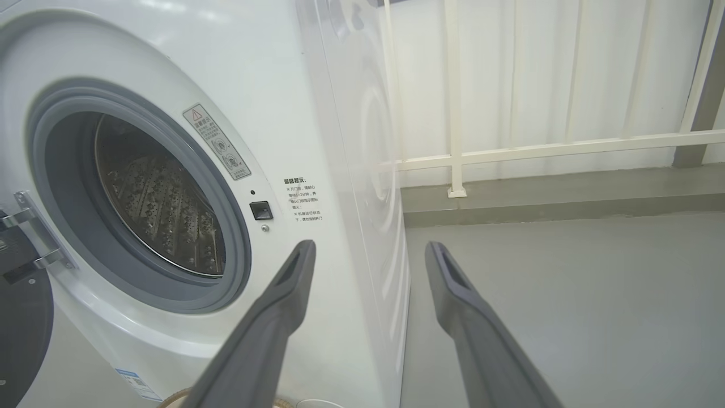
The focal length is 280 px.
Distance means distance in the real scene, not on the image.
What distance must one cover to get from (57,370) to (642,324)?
1.56 meters

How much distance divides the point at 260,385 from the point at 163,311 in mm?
538

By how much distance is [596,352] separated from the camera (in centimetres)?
56.6

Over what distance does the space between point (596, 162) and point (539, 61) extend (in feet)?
1.63

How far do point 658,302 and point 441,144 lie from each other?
0.85m

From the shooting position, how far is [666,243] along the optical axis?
809 mm

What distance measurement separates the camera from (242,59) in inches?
8.95

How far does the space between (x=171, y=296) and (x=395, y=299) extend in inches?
15.96

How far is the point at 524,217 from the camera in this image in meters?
1.09

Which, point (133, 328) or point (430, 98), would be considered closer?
point (133, 328)

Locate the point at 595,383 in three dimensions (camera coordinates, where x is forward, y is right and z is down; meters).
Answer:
(0.511, 0.438, 0.294)

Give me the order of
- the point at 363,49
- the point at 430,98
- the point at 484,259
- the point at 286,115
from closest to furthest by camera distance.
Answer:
the point at 286,115 < the point at 363,49 < the point at 484,259 < the point at 430,98

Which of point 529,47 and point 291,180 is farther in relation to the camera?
point 529,47

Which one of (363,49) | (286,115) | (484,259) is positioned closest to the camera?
(286,115)

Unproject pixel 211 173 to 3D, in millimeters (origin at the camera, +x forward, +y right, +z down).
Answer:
(314, -173, -63)

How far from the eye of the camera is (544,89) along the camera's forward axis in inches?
39.50

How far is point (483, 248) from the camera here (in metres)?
0.99

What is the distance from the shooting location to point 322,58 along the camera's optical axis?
0.25 metres

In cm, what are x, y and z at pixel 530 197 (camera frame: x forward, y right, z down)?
(110.3, 66.4, -12.4)

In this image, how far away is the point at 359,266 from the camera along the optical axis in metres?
0.33

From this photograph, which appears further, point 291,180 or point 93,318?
point 93,318

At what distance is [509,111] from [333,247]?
1.08 metres

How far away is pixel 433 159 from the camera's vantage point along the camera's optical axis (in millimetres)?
1208
